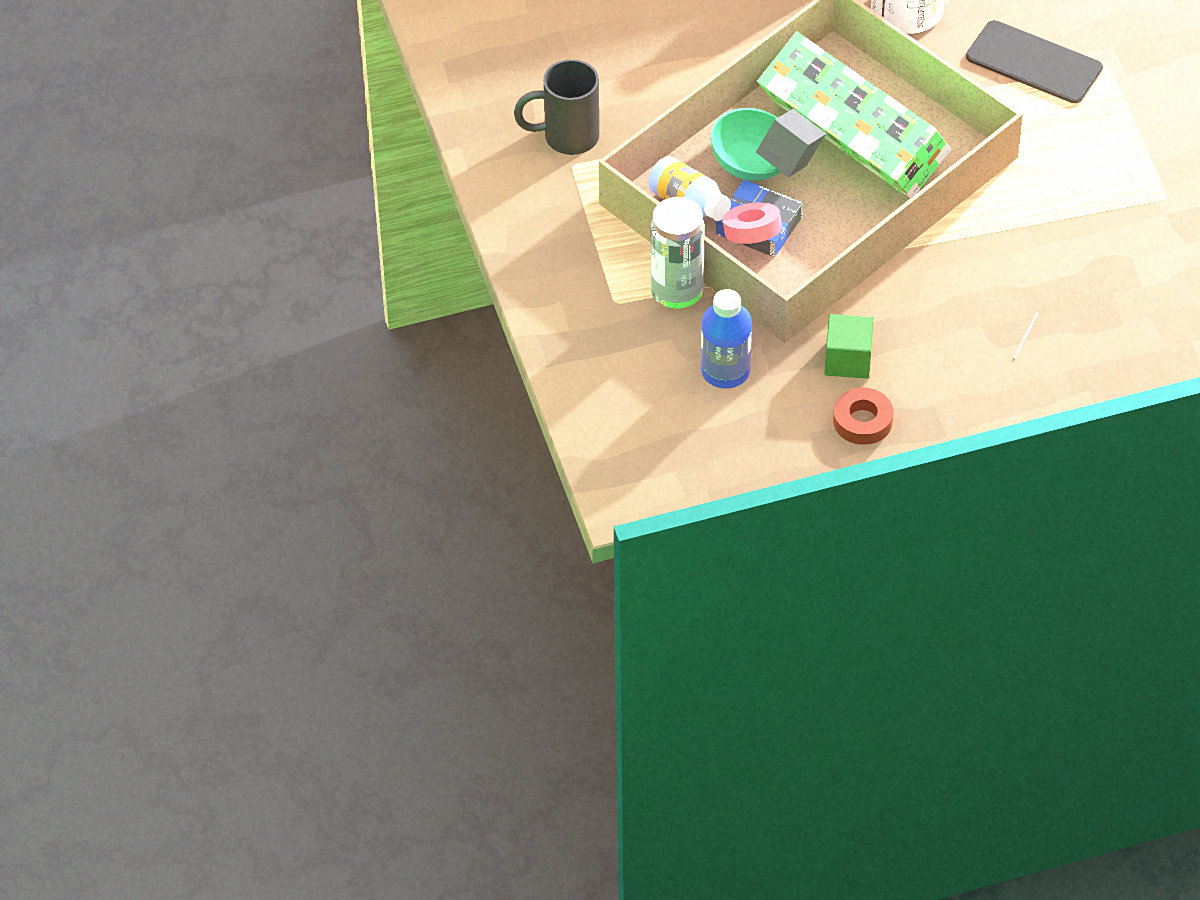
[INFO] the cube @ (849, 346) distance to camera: 14.2 ft
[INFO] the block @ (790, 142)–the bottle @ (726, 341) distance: 1.0 ft
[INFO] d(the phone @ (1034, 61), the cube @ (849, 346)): 1.8 ft
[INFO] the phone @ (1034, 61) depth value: 15.3 ft
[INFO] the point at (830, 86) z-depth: 14.9 ft
